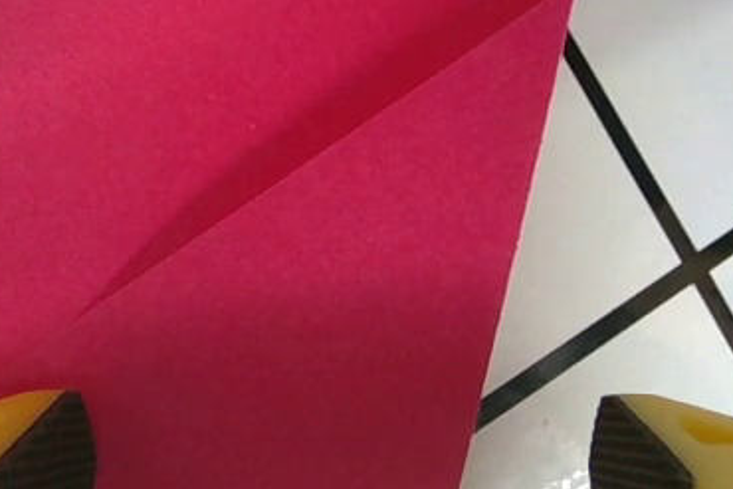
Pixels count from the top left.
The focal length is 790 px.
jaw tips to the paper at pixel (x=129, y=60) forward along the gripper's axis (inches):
0.8
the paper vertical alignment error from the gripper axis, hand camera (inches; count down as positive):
-1.5
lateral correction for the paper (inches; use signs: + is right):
-1.0
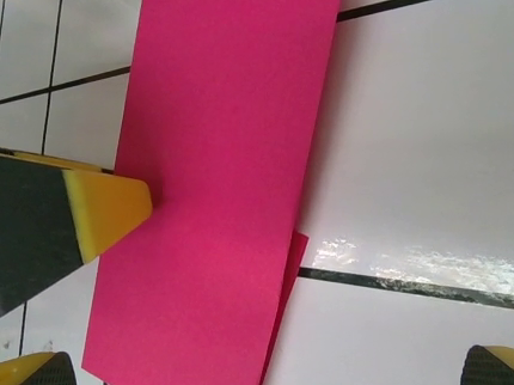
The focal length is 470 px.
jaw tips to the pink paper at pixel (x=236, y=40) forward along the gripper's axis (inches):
5.3
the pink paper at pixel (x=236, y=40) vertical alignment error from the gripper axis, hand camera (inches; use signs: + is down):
-1.8
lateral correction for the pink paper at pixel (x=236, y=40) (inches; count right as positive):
-0.5
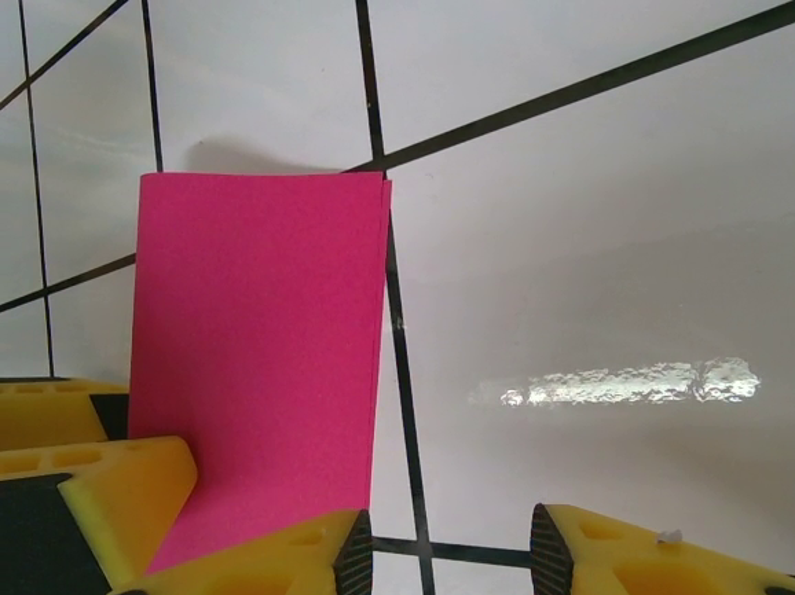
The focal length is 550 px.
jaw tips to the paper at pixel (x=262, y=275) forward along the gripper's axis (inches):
3.2
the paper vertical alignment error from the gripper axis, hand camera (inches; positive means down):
-0.7
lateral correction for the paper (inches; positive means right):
-2.1
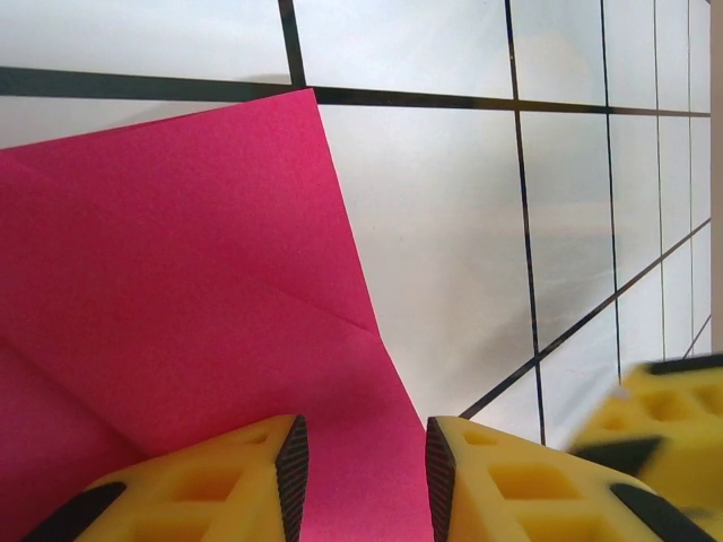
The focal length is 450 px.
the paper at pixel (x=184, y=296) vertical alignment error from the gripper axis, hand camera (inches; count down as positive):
-1.3
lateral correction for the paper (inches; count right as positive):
-1.3
